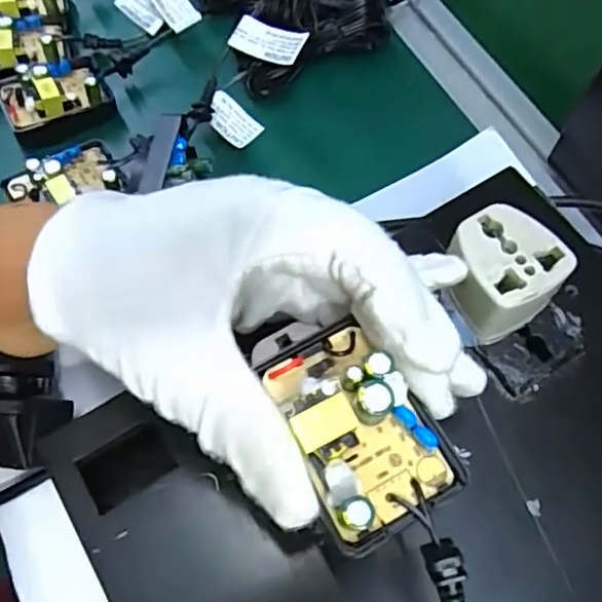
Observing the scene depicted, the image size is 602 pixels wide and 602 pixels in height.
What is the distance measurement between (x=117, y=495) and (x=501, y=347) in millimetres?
149

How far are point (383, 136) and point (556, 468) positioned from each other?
0.826 ft

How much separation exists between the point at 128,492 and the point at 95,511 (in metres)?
0.013

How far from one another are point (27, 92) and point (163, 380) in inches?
9.46

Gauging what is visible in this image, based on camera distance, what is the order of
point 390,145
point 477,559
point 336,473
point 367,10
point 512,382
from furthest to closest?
point 390,145 > point 367,10 > point 512,382 > point 477,559 > point 336,473

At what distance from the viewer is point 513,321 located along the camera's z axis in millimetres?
230

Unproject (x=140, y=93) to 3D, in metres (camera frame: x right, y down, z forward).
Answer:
(-0.098, -0.126, 0.376)

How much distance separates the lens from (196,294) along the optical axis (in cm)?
16.8

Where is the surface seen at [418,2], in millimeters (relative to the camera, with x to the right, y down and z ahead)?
(76, -193, 399)

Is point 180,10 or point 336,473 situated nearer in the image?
point 336,473

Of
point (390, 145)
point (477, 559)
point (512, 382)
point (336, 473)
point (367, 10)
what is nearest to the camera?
point (336, 473)

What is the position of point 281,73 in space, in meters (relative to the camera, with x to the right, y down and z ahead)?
(-0.011, -0.133, 0.362)

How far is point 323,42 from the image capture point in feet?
1.168

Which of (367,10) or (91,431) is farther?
(367,10)

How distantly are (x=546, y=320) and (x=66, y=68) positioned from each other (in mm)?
294

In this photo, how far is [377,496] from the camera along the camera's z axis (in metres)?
0.165

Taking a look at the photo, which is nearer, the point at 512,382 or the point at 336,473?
the point at 336,473

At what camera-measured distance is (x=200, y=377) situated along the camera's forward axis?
16.7 centimetres

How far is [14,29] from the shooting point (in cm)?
35.5

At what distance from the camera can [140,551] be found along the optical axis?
0.210 m

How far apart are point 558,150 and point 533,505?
202mm

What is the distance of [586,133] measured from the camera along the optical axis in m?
0.314

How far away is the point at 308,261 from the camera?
163 millimetres
